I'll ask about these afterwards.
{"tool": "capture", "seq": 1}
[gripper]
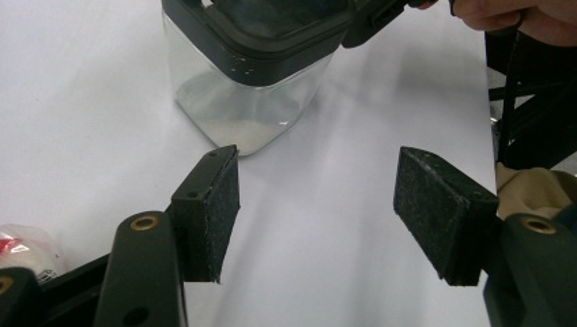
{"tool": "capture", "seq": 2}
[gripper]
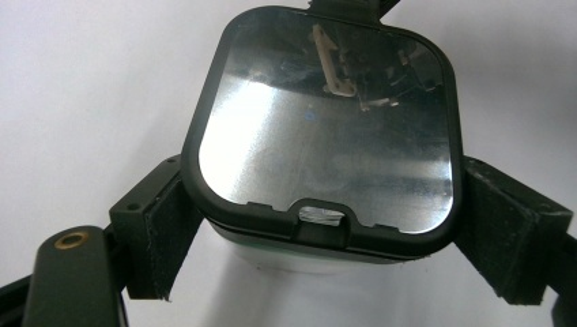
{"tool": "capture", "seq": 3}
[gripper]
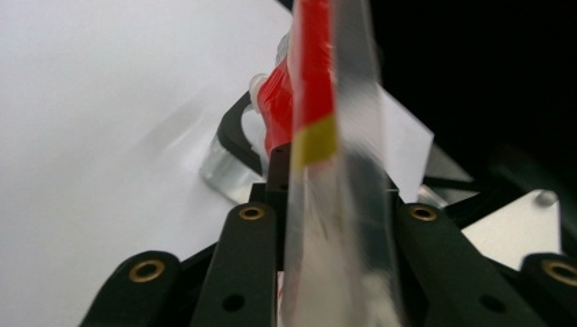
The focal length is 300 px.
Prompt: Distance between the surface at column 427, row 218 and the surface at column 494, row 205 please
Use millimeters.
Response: Straight line: 476 millimetres.

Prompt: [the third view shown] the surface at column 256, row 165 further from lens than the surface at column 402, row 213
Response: yes

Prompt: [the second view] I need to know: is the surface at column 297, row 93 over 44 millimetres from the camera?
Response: yes

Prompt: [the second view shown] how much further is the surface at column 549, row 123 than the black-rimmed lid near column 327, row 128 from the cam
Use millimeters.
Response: 117 millimetres more distance.

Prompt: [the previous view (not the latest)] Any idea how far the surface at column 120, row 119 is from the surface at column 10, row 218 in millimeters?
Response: It comes to 73 millimetres.

